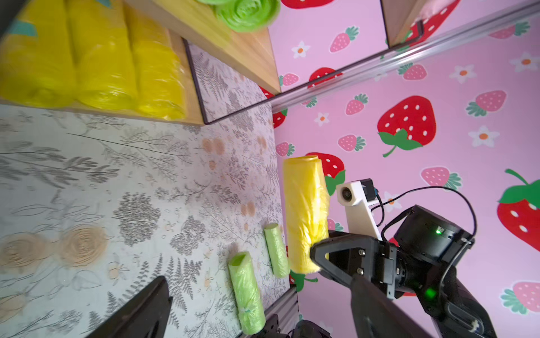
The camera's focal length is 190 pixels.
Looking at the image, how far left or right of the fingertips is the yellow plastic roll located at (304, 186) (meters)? right 0.047
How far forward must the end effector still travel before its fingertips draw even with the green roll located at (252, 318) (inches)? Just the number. 5.7
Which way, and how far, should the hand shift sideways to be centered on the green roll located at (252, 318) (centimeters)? left 2.1
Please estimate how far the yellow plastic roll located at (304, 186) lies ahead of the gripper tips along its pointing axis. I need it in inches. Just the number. 4.9
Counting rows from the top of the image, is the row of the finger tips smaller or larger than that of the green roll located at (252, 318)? smaller
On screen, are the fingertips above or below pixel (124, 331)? above
